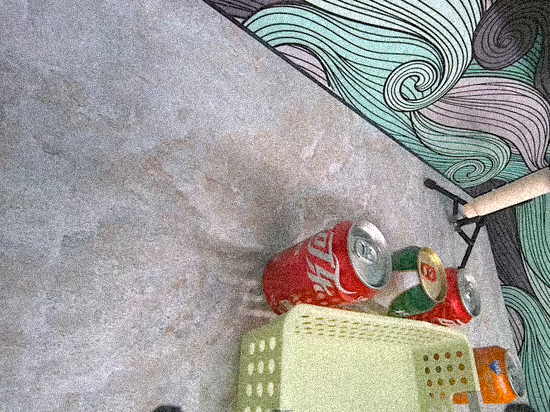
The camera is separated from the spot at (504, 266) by 30.0 inches.
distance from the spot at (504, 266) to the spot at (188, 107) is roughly 32.7 inches
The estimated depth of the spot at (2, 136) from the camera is 10.1 inches.
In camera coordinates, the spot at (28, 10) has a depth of 11.8 inches.
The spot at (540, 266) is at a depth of 27.3 inches.
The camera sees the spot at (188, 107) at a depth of 13.9 inches.
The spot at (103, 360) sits 9.3 inches from the camera.
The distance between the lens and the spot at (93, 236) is 10.4 inches.
